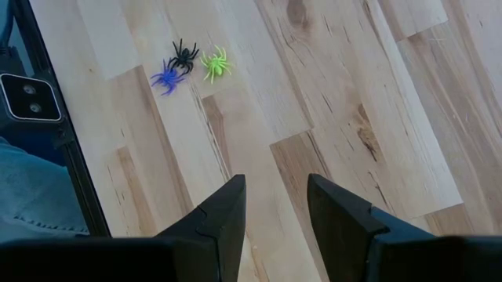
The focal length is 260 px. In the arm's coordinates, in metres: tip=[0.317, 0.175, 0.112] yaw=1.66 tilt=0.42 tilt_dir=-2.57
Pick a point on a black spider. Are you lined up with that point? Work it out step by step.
Black spider: pixel (185, 56)
Spot straight below the gripper: (295, 163)
Error right in the picture ≈ -0.104 m
Error up in the picture ≈ 0.102 m
Picture right, in the arm's axes = (cos(yaw), sin(yaw)) = (cos(1.66), sin(1.66)) = (-0.089, 0.996)
Picture up, in the arm's axes = (-sin(yaw), cos(yaw)) = (-0.996, -0.089)
Move = error right × picture right + error up × picture up = -0.104 × (-0.089, 0.996) + 0.102 × (-0.996, -0.089) = (-0.092, -0.113) m
New position = tip + move = (0.317, 0.175) + (-0.092, -0.113) = (0.225, 0.062) m
Distance to move = √((-0.092)² + (-0.113)²) = 0.146 m
Lined up (within 0.02 m)? 0.146 ≥ 0.02, so no
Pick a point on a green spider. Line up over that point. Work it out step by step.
Green spider: pixel (216, 65)
Spot straight below the gripper: (295, 163)
Error right in the picture ≈ -0.072 m
Error up in the picture ≈ 0.091 m
Picture right, in the arm's axes = (cos(yaw), sin(yaw)) = (cos(1.66), sin(1.66)) = (-0.089, 0.996)
Picture up, in the arm's axes = (-sin(yaw), cos(yaw)) = (-0.996, -0.089)
Move = error right × picture right + error up × picture up = -0.072 × (-0.089, 0.996) + 0.091 × (-0.996, -0.089) = (-0.084, -0.080) m
New position = tip + move = (0.317, 0.175) + (-0.084, -0.080) = (0.233, 0.095) m
Distance to move = √((-0.084)² + (-0.080)²) = 0.116 m
Already lined up (within 0.02 m)? 0.116 ≥ 0.02, so no
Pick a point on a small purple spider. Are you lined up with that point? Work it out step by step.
Small purple spider: pixel (169, 78)
Spot straight below the gripper: (295, 163)
Error right in the picture ≈ -0.120 m
Error up in the picture ≈ 0.080 m
Picture right, in the arm's axes = (cos(yaw), sin(yaw)) = (cos(1.66), sin(1.66)) = (-0.089, 0.996)
Picture up, in the arm's axes = (-sin(yaw), cos(yaw)) = (-0.996, -0.089)
Move = error right × picture right + error up × picture up = -0.120 × (-0.089, 0.996) + 0.080 × (-0.996, -0.089) = (-0.069, -0.127) m
New position = tip + move = (0.317, 0.175) + (-0.069, -0.127) = (0.248, 0.048) m
Distance to move = √((-0.069)² + (-0.127)²) = 0.145 m
Lined up (within 0.02 m)? 0.145 ≥ 0.02, so no
